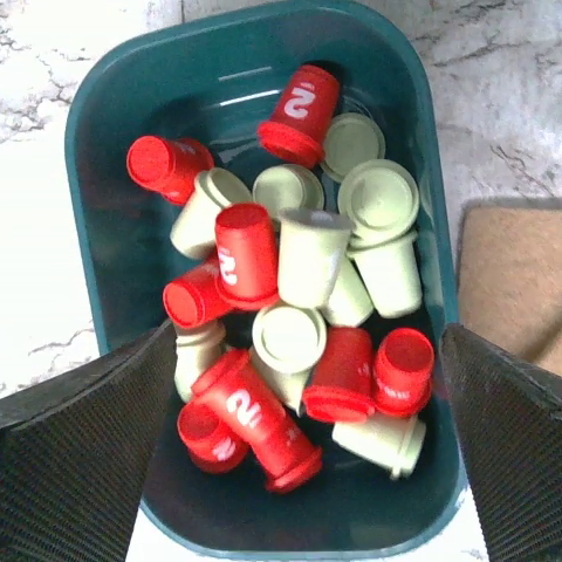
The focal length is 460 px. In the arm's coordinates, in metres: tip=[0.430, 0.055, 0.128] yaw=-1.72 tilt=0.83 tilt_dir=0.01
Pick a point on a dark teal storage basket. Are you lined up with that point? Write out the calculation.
Dark teal storage basket: pixel (204, 81)
Going straight down, the gripper lands at: (332, 309)
Error right in the picture ≈ -0.067 m
Error up in the picture ≈ 0.116 m
Picture right, in the arm's axes = (cos(yaw), sin(yaw)) = (cos(-1.72), sin(-1.72)) = (-0.149, -0.989)
Picture up, in the arm's axes = (-sin(yaw), cos(yaw)) = (0.989, -0.149)
Move = error right · picture right + error up · picture up = -0.067 · (-0.149, -0.989) + 0.116 · (0.989, -0.149) = (0.125, 0.049) m
Target = tip + move = (0.430, 0.055) + (0.125, 0.049) = (0.555, 0.104) m
Distance to move = √(0.125² + 0.049²) = 0.134 m
Lined up (within 0.02 m)? 0.134 ≥ 0.02, so no
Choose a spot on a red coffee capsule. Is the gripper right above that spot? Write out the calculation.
Red coffee capsule: pixel (246, 240)
Going straight down, the gripper lands at: (332, 309)
Error right in the picture ≈ -0.032 m
Error up in the picture ≈ 0.034 m
Picture right, in the arm's axes = (cos(yaw), sin(yaw)) = (cos(-1.72), sin(-1.72)) = (-0.149, -0.989)
Picture up, in the arm's axes = (-sin(yaw), cos(yaw)) = (0.989, -0.149)
Move = error right · picture right + error up · picture up = -0.032 · (-0.149, -0.989) + 0.034 · (0.989, -0.149) = (0.038, 0.027) m
Target = tip + move = (0.430, 0.055) + (0.038, 0.027) = (0.468, 0.082) m
Distance to move = √(0.038² + 0.027²) = 0.047 m
Lined up (within 0.02 m)? 0.047 ≥ 0.02, so no
